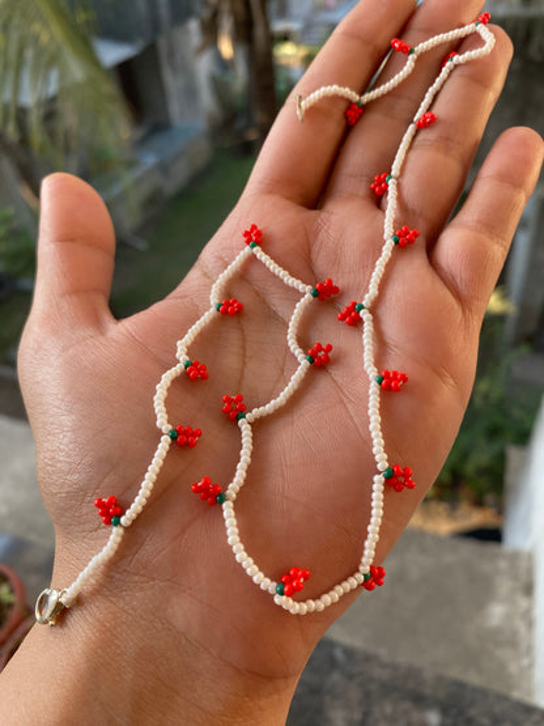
[request] Looking at this photo, what's the depth of the beaded necklace?
Options: 21 cm | 35 cm
[reply] 21 cm
